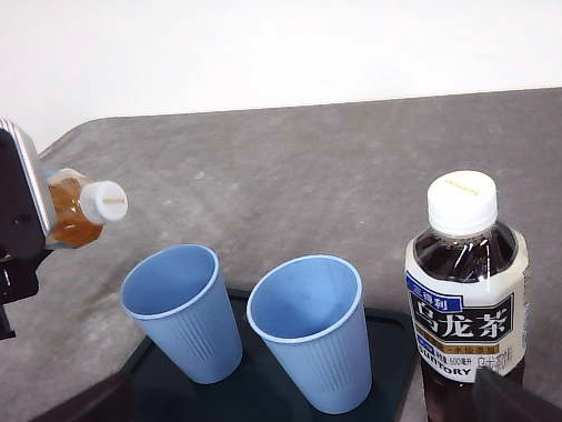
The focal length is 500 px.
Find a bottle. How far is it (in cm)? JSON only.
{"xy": [468, 261], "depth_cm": 23.2}
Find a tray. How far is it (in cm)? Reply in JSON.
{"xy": [253, 417], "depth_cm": 39.8}
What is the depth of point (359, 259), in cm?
50.5
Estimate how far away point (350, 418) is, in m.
0.376
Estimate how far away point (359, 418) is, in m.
0.374
